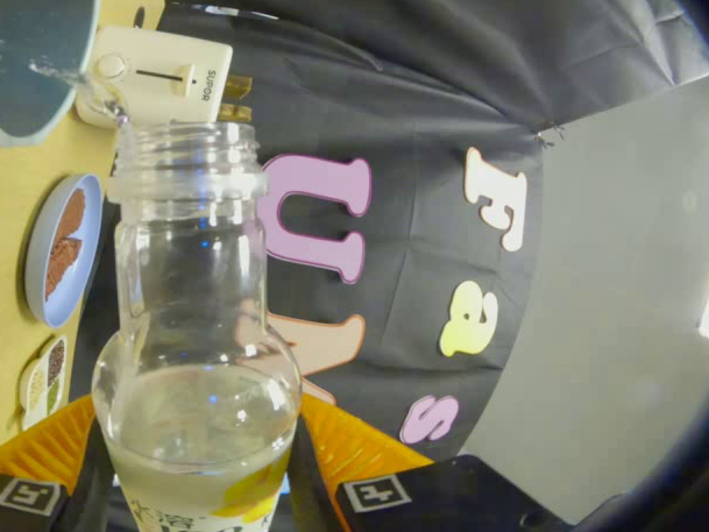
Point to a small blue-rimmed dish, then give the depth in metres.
x=63, y=250, 0.367 m
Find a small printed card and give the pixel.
x=44, y=377
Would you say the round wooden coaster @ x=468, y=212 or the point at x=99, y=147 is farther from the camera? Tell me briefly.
I can't see the round wooden coaster here.
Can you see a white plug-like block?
Yep
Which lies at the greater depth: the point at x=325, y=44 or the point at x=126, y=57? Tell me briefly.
The point at x=325, y=44 sits farther back.
